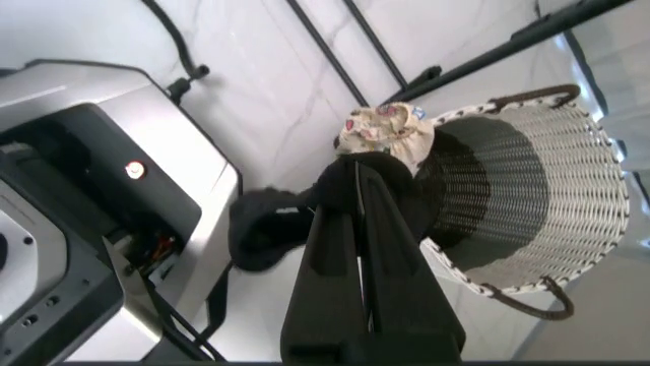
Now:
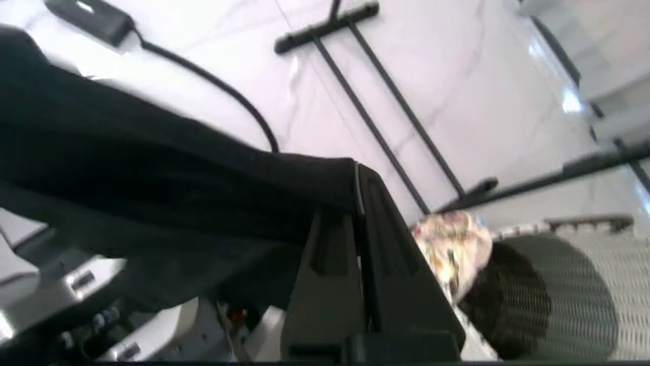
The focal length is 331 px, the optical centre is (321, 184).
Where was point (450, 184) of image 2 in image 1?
[392, 76]
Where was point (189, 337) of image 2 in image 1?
[62, 286]
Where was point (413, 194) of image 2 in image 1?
[352, 90]
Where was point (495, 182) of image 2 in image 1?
[438, 70]
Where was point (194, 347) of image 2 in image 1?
[73, 296]
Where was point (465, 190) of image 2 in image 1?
[408, 82]
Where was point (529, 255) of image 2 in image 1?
[471, 142]
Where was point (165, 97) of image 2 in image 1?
out of view
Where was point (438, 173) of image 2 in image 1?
[377, 64]
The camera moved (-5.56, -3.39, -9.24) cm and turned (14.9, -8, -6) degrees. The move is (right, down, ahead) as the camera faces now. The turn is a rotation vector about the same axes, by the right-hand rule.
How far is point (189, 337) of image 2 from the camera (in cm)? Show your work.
In image 1: (62, 286)
Lens distortion: small
Without the rotation = (62, 286) rotated by (-14.9, 8, 6) degrees = (94, 347)
Shift in x = 94 − 189 = -95 px
Pixels from centre = 94 − 321 = -227 px
Depth = (focal length × move right − pixels from centre × move ahead) / shift = (331 × (-5.56) − (-227) × (-9.24)) / (-95) = (-1840.36 − 2097.48) / (-95) = -3937.84 / (-95) = 41.5 cm
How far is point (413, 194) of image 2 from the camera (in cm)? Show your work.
In image 1: (352, 90)
Lens distortion: small
Without the rotation = (352, 90) rotated by (-14.9, 8, 6) degrees = (403, 183)
Shift in y = 183 − 194 = -11 px
Pixels from centre = 183 − 184 = -1 px
Depth = (focal length × move down − pixels from centre × move ahead) / shift = (331 × (-3.39) − (-1) × (-9.24)) / (-11) = (-1122.09 − 9.24) / (-11) = -1131.33 / (-11) = 102.8 cm
